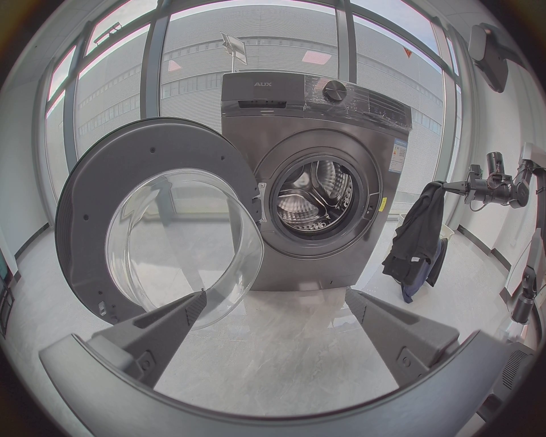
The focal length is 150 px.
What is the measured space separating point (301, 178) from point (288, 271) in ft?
1.436

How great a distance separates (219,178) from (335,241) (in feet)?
1.527

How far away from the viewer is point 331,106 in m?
0.313

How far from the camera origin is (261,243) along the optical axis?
0.311m

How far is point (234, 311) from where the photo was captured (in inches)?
23.23

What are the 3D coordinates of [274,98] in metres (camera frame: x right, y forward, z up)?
(0.005, 0.303, 0.296)

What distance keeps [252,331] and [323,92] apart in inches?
33.44

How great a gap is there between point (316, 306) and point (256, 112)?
0.789 meters

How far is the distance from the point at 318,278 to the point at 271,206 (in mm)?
420

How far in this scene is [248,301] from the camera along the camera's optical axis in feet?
2.101

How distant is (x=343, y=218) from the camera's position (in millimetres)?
553

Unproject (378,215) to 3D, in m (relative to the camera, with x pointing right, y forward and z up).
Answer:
(0.398, 0.482, 0.010)

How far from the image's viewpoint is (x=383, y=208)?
467mm

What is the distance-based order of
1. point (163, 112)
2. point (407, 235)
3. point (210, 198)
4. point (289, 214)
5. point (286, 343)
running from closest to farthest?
point (210, 198) < point (407, 235) < point (286, 343) < point (289, 214) < point (163, 112)

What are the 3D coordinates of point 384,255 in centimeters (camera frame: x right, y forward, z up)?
(74.6, 81.5, -24.9)

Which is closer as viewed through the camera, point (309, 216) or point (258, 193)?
point (258, 193)

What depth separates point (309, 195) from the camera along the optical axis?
75.6cm

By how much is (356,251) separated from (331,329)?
35.4 cm

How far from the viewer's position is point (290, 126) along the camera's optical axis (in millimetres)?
349

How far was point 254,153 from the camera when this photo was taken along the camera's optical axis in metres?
0.383

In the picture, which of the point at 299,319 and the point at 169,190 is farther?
the point at 299,319

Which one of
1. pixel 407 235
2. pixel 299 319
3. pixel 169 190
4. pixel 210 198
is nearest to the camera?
pixel 169 190

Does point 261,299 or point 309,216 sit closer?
point 261,299
